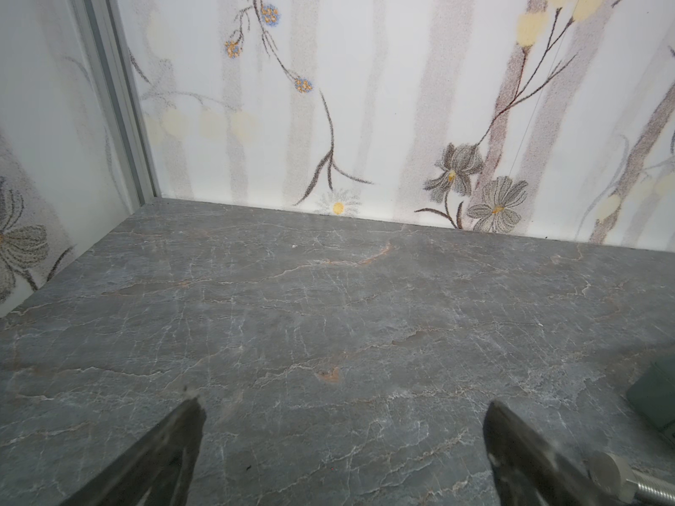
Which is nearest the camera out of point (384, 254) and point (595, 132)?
point (384, 254)
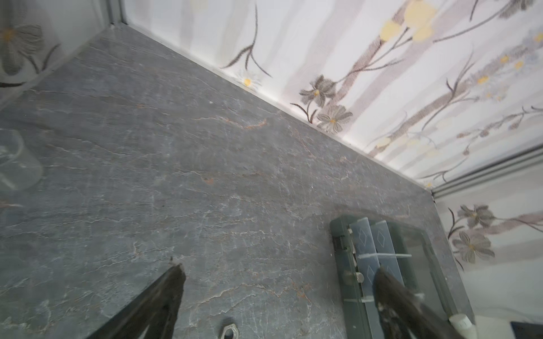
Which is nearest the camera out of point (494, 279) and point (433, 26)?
point (433, 26)
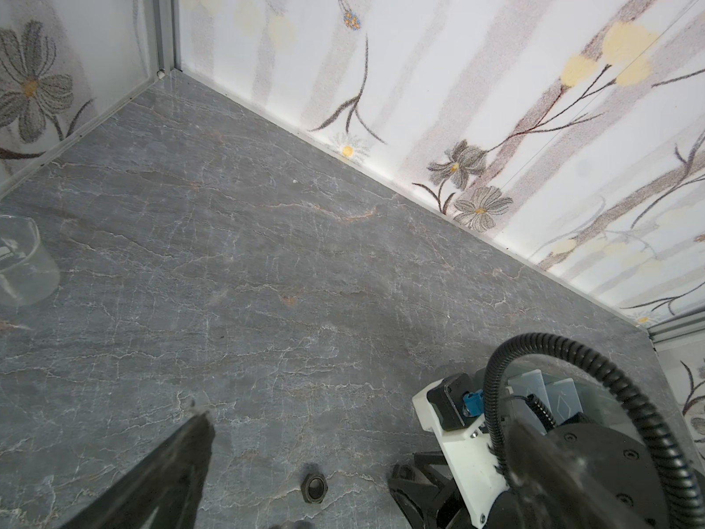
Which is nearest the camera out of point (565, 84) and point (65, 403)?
point (65, 403)
